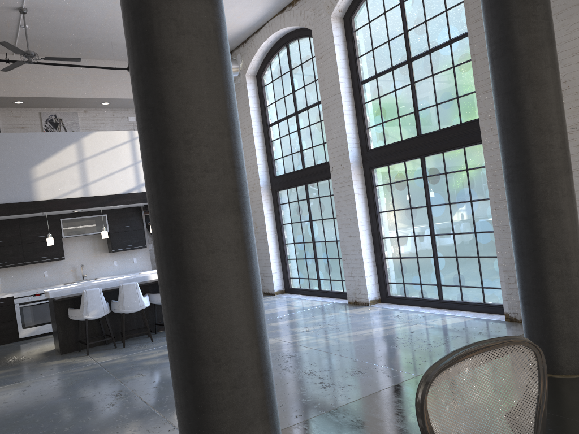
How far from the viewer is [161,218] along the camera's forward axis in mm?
2432

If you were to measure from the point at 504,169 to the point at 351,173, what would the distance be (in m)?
3.92

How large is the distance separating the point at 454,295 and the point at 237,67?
671 centimetres

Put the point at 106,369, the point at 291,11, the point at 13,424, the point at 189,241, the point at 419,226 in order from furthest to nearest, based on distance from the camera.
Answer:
the point at 291,11, the point at 419,226, the point at 106,369, the point at 13,424, the point at 189,241

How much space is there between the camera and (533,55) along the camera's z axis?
403 cm

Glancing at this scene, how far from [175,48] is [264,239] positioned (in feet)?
28.0

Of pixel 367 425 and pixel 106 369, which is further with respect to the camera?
pixel 106 369

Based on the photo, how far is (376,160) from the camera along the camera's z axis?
315 inches

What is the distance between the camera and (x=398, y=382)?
175 inches

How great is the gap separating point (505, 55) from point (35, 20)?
7.62 meters

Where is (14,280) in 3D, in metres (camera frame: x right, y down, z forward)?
(-5.38, 1.09, 9.81)

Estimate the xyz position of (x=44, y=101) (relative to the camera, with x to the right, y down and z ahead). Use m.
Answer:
(-4.97, -2.51, 10.19)

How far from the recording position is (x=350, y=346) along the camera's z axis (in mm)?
5824

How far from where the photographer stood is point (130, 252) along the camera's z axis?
11.0m

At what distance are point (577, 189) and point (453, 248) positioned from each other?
6.81 ft

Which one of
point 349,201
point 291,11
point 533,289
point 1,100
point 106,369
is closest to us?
point 533,289

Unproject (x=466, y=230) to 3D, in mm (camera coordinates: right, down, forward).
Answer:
(2391, 75, 6761)

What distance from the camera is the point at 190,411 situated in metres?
2.43

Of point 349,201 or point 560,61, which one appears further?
point 349,201

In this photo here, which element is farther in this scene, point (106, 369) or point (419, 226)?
point (419, 226)

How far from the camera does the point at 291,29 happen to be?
9.34m

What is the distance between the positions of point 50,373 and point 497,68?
6.26 m

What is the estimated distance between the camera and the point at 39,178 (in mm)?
8053
